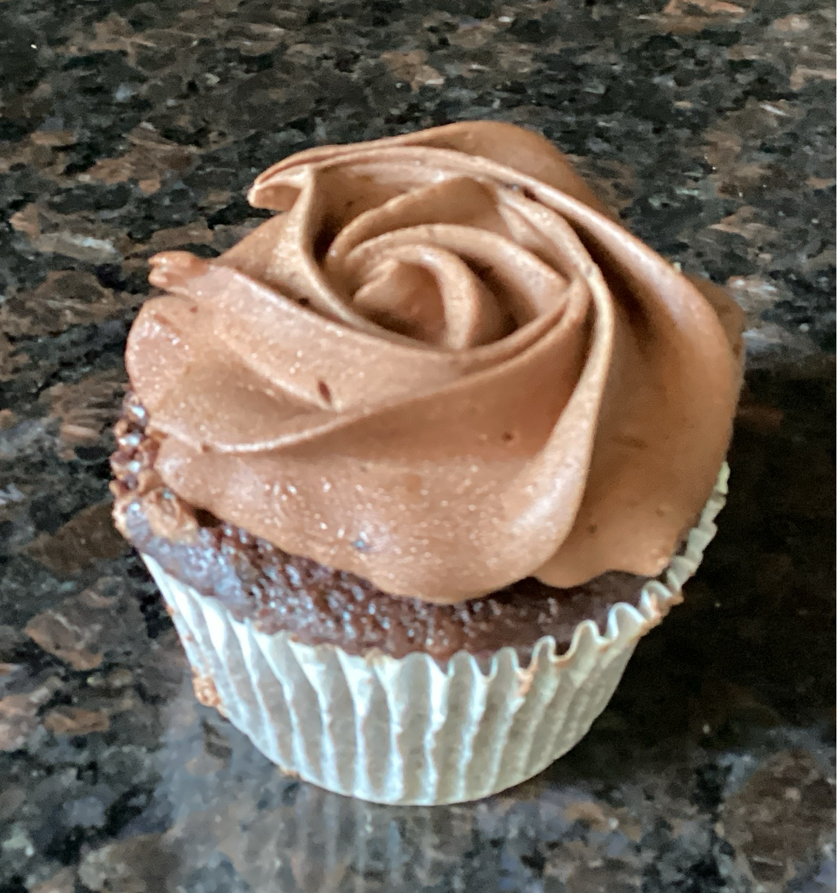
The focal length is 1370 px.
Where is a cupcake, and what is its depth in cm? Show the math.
Position in the image: (423, 460)
Edges: (343, 792), (504, 128)
Size in the image = √((504 − 343)² + (792 − 128)²) = 683 px
Physical size ≈ 7.7 cm
Distance = focal length × physical size ÷ size in the image = 1370 × 7.7 ÷ 683 = 15.4 cm
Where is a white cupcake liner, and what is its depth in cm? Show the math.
Position in the image: (416, 693)
Edges: (205, 702), (621, 675)
Size in the image = √((621 − 205)² + (702 − 675)²) = 417 px
Physical size ≈ 5.2 cm
Distance = focal length × physical size ÷ size in the image = 1370 × 5.2 ÷ 417 = 17.1 cm
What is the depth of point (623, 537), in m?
0.151
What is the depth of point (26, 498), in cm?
21.6
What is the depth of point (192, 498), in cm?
15.4
